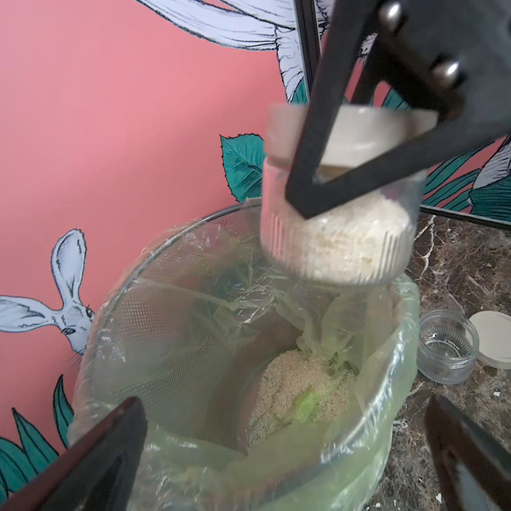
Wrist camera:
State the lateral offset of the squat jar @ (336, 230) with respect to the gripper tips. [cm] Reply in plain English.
Taken left-right from the claw, the squat jar @ (336, 230) is located 2.3 cm to the right.
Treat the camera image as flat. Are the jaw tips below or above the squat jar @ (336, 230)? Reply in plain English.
The jaw tips appear below the squat jar @ (336, 230) in the camera image.
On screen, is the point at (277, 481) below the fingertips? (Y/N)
Y.
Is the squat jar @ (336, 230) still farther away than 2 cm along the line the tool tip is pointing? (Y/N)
Y
